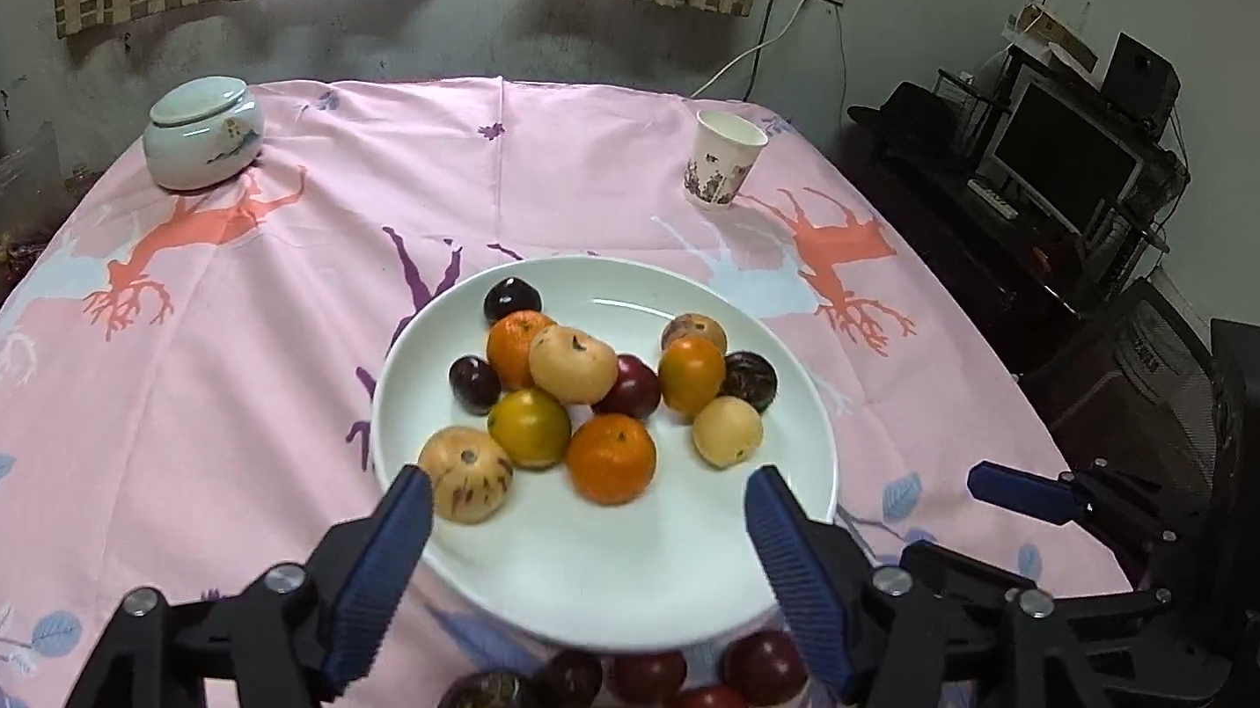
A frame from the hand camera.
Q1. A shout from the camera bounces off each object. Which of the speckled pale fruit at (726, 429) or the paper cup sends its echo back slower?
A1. The paper cup

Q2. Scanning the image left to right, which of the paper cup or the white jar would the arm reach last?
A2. The paper cup

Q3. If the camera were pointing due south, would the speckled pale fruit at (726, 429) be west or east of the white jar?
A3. West

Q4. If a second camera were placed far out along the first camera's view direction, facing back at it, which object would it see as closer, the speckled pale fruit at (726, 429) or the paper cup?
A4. The paper cup

